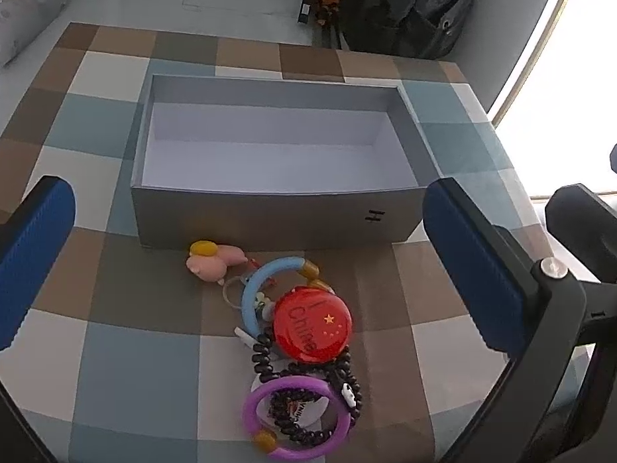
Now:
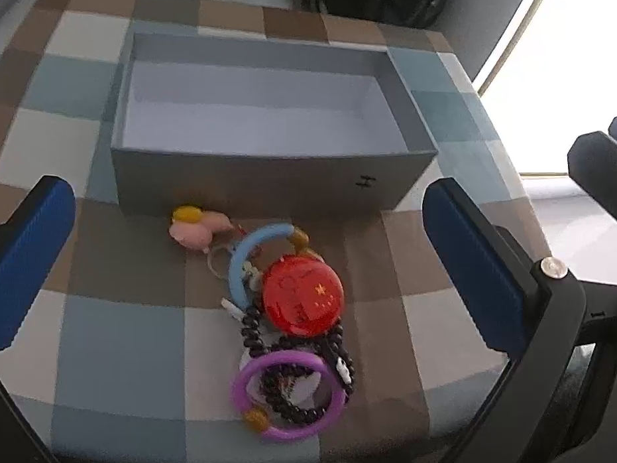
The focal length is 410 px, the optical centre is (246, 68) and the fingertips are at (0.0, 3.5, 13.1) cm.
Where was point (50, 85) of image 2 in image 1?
[72, 124]
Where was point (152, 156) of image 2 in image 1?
[170, 193]
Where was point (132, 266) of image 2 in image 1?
[151, 296]
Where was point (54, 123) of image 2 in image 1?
[76, 160]
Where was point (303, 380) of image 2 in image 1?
[311, 404]
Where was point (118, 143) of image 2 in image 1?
[137, 180]
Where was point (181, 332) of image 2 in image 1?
[196, 358]
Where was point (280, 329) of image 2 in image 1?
[289, 356]
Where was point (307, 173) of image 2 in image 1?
[316, 209]
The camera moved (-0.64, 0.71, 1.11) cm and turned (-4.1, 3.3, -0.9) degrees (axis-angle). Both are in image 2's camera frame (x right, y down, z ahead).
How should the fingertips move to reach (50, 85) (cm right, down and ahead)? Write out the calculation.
Match in image 1: (72, 124)
Lens distortion: too large to triangulate
Depth ≈ 28.0 cm
Right of the camera ≈ -14.6 cm
Down from the camera ≈ 1.3 cm
From the fingertips = (right, down, depth) - fingertips = (-14.6, 1.3, 28.0) - (0.0, 3.5, 13.1) = (-14.6, -2.2, 14.9) cm
Between the fingers? no
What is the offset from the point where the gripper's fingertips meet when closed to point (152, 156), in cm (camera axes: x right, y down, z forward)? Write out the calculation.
Match in image 1: (170, 193)
Lens distortion: small
Corrected for the turn = (170, 193) rotated by (4.1, -3.3, 0.9) degrees = (145, 162)
Parallax in x = 145 - 152 = -7 px, too small to triangulate
Depth ≈ 18.5 cm
Right of the camera ≈ -4.4 cm
Down from the camera ≈ 4.1 cm
From the fingertips = (right, down, depth) - fingertips = (-4.4, 4.1, 18.5) - (0.0, 3.5, 13.1) = (-4.4, 0.6, 5.4) cm
Between the fingers? no
